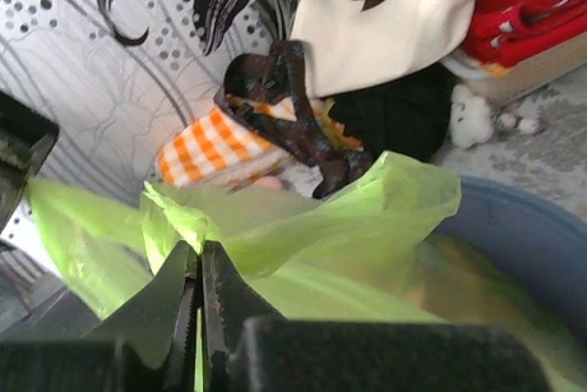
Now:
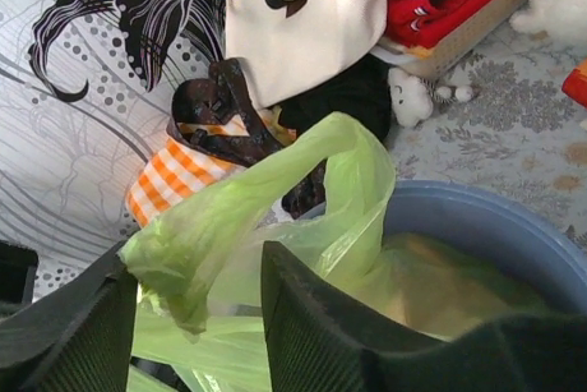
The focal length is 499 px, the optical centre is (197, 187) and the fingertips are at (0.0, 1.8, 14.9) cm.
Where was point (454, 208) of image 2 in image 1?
[505, 213]
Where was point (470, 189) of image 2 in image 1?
[530, 197]
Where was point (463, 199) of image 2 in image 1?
[520, 205]
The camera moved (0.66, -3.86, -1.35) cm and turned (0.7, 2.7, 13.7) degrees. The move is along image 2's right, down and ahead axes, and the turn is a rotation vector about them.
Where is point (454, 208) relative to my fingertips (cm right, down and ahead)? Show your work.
Same point in image 1: (505, 213)
Lens distortion: small
Corrected for the turn = (505, 213) rotated by (-0.7, -2.7, -13.7) degrees = (472, 149)
Disparity in y = 149 - 208 = -59 px
Pixels from centre = 149 - 187 = -38 px
Depth = (focal length · move down - pixels from centre · move ahead) / disparity = (499 · (-3.86) - (-38) · (-1.35)) / (-59) = (-1926.14 - 51.3) / (-59) = -1977.44 / (-59) = 33.5 cm
Right of the camera ≈ 17.5 cm
Down from the camera ≈ 1.5 cm
Offset = (right, down, depth) - fingertips = (17.5, 1.5, 33.5) - (0.0, 1.8, 14.9) = (17.5, -0.3, 18.6) cm
Would closing now pinch that exact spot? no
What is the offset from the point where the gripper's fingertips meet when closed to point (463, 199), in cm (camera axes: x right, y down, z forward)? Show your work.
Same point in image 1: (520, 205)
Lens distortion: small
Corrected for the turn = (520, 205) rotated by (-0.7, -2.7, -13.7) degrees = (484, 138)
Disparity in y = 138 - 199 = -61 px
Pixels from centre = 138 - 187 = -49 px
Depth = (focal length · move down - pixels from centre · move ahead) / disparity = (499 · (-3.86) - (-49) · (-1.35)) / (-61) = (-1926.14 - 66.15) / (-61) = -1992.29 / (-61) = 32.7 cm
Right of the camera ≈ 17.6 cm
Down from the camera ≈ 0.8 cm
Offset = (right, down, depth) - fingertips = (17.6, 0.8, 32.7) - (0.0, 1.8, 14.9) = (17.6, -1.0, 17.8) cm
Would closing now pinch that exact spot? no
